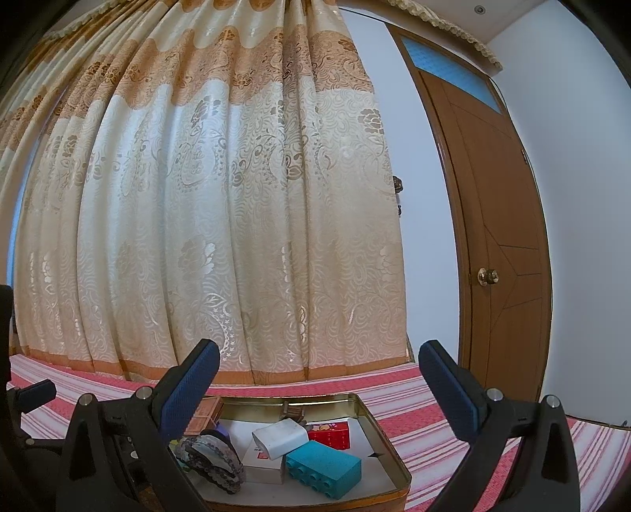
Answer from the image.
> is the surface at (356,435) more distant from the lens than the surface at (211,125)
Yes or no?
no
> Quick one: depth of the surface at (491,167) (cm)? Use a full sentence.
The surface at (491,167) is at a depth of 78.1 cm.
> What's the z-distance of the surface at (154,364) from the camera (cm)? Use a full sentence.
Along the camera's viewing axis, the surface at (154,364) is 39.6 cm out.
